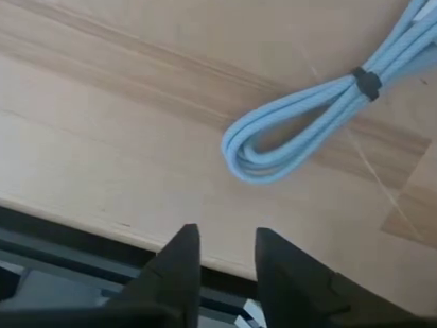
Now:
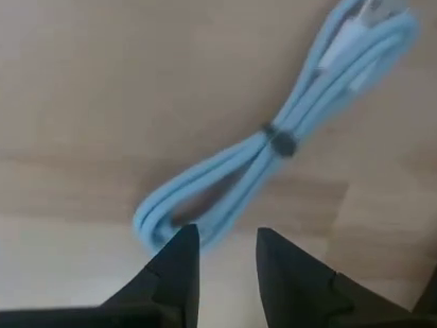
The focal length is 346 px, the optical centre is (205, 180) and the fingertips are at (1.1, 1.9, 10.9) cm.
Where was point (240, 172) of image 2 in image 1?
[324, 107]
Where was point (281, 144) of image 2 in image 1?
[365, 88]
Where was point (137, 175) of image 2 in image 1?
[244, 89]
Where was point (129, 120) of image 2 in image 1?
[251, 37]
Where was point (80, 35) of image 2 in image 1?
out of view
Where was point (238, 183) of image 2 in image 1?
[318, 118]
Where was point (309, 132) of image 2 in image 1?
[392, 80]
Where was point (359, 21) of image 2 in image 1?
out of view
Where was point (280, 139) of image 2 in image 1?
[366, 82]
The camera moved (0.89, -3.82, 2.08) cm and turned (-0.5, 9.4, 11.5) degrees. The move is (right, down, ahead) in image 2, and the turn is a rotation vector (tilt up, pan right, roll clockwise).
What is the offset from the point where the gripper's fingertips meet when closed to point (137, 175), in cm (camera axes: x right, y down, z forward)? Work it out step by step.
Same point in image 1: (244, 89)
Lens distortion: small
Corrected for the turn = (244, 89) rotated by (0.5, -9.4, -11.5) degrees = (168, 86)
Parallax in y = 86 - 175 = -89 px
Pixels from centre = 86 - 180 = -94 px
Depth = (focal length · move down - pixels from centre · move ahead) / parallax = (346 · (-3.82) - (-94) · 2.08) / (-89) = (-1321.72 - (-195.52)) / (-89) = -1126.2 / (-89) = 12.7 cm
Right of the camera = (x - centre x) · depth / focal length = (137 - 205) · 12.7 / 346 = -2.5 cm
Down from the camera = (y - centre y) · depth / focal length = (175 - 180) · 12.7 / 346 = -0.2 cm
From the fingertips = (right, down, depth) - fingertips = (-2.5, -0.2, 12.7) - (1.1, 1.9, 10.9) = (-3.6, -2.1, 1.8) cm
If I closed now, would that point be between the fingertips? no
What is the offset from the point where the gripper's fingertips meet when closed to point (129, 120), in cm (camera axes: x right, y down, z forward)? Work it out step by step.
Same point in image 1: (251, 37)
Lens distortion: small
Corrected for the turn = (251, 37) rotated by (0.5, -9.4, -11.5) degrees = (165, 33)
Parallax in y = 33 - 120 = -87 px
Pixels from centre = 33 - 180 = -147 px
Depth = (focal length · move down - pixels from centre · move ahead) / parallax = (346 · (-3.82) - (-147) · 2.08) / (-87) = (-1321.72 - (-305.76)) / (-87) = -1015.96 / (-87) = 11.7 cm
Right of the camera = (x - centre x) · depth / focal length = (129 - 205) · 11.7 / 346 = -2.6 cm
Down from the camera = (y - centre y) · depth / focal length = (120 - 180) · 11.7 / 346 = -2.0 cm
From the fingertips = (right, down, depth) - fingertips = (-2.6, -2.0, 11.7) - (1.1, 1.9, 10.9) = (-3.7, -3.9, 0.8) cm
If I closed now, would that point be between the fingertips? no
